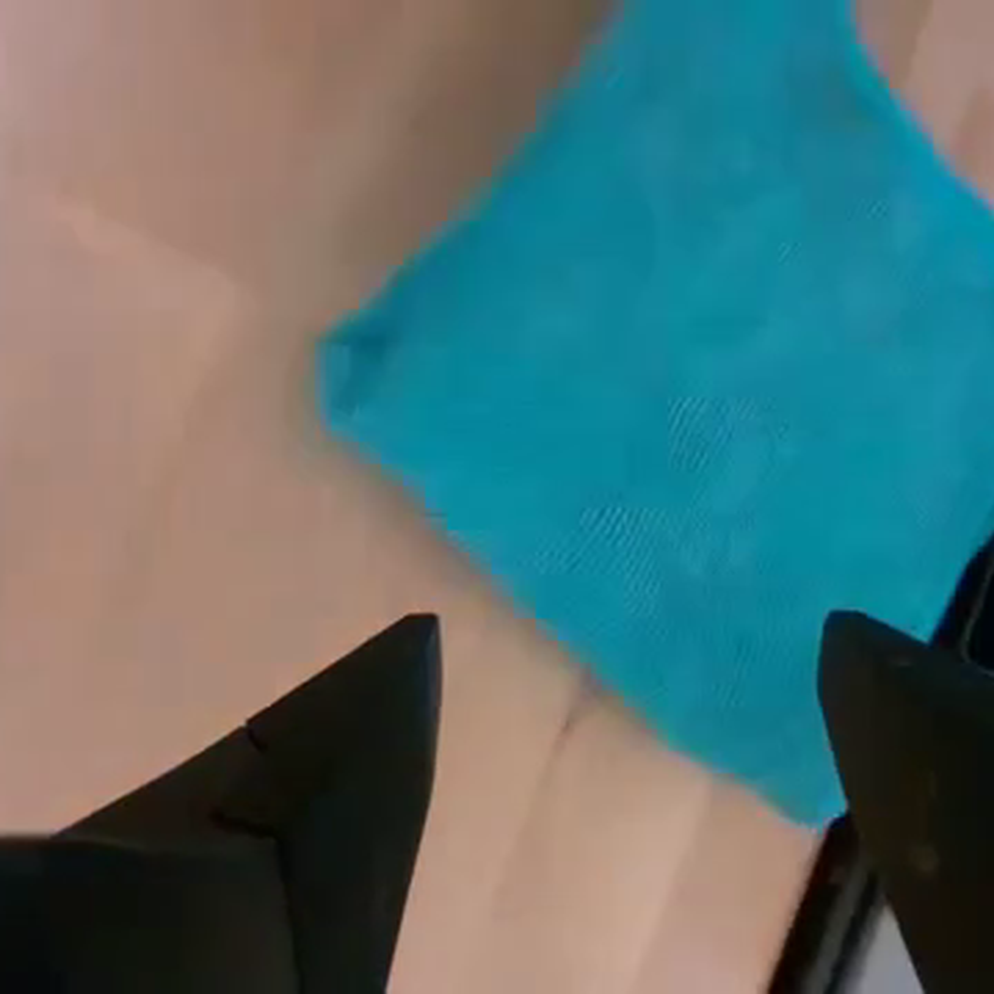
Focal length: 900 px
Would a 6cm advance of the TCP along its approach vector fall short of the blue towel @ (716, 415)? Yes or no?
yes
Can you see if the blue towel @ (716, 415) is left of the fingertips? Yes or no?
no
